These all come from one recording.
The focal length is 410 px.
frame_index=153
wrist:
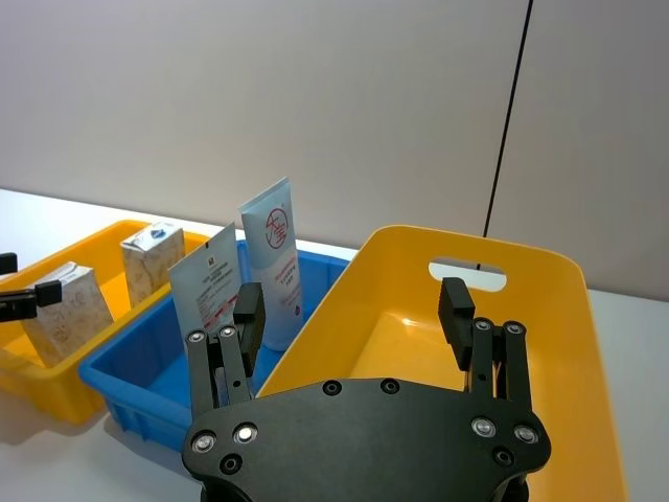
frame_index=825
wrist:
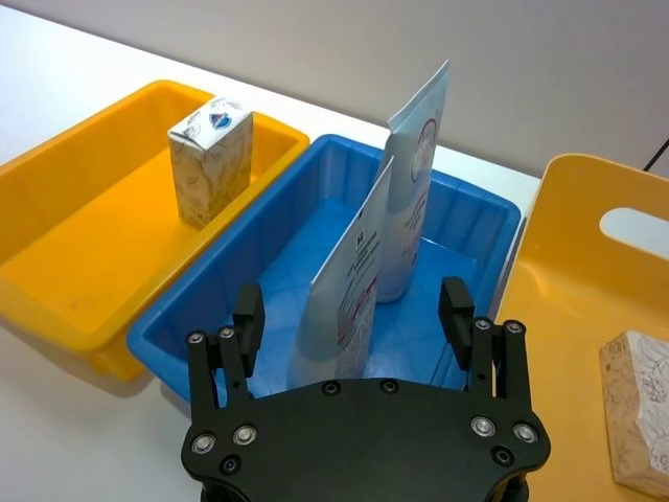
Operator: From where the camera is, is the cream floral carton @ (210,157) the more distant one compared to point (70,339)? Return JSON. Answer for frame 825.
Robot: {"result": true}
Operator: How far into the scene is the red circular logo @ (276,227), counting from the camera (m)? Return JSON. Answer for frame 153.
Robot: {"result_m": 0.381}
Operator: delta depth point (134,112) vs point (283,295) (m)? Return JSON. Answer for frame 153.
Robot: {"result_m": 0.258}
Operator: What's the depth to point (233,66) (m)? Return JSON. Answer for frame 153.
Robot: {"result_m": 0.575}
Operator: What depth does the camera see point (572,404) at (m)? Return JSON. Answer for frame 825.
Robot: {"result_m": 0.298}
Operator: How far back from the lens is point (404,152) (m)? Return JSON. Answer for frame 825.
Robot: {"result_m": 0.207}
